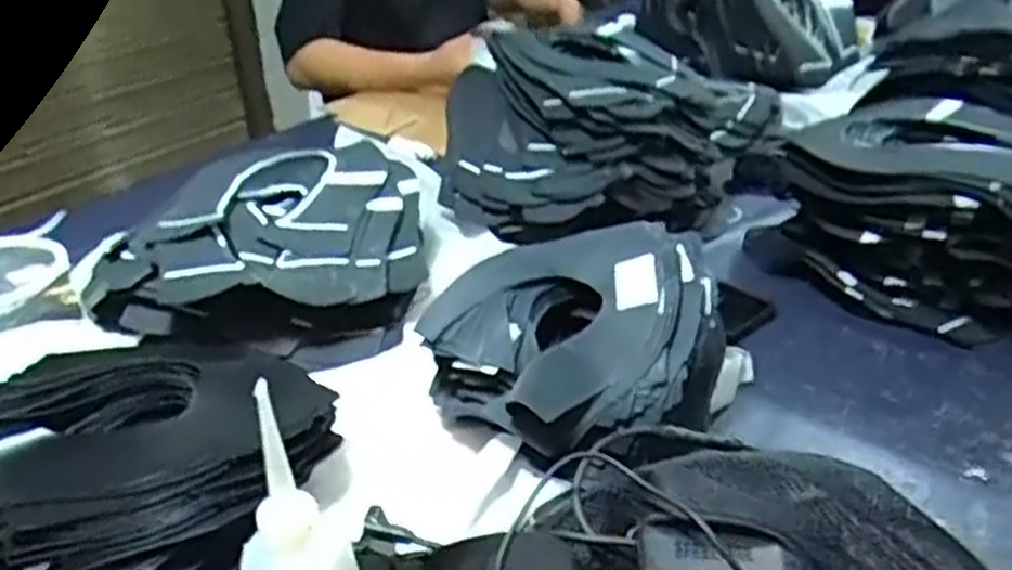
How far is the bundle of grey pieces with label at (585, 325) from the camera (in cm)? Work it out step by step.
Opposite edges: (423, 341), (717, 282)
Real size ≈ 23.3 cm
Size in the image = sqrt((717 - 423)^2 + (341 - 282)^2) = 300 px
Focal length ≈ 870 px
Depth = focal length * real size / size in the image = 870 * 23.3 / 300 = 67.6 cm
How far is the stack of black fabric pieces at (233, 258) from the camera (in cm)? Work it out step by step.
Opposite edges: (90, 265), (428, 265)
Real size ≈ 32.3 cm
Size in the image = 428 - 90 = 338 px
Depth = focal length * real size / size in the image = 870 * 32.3 / 338 = 83.1 cm
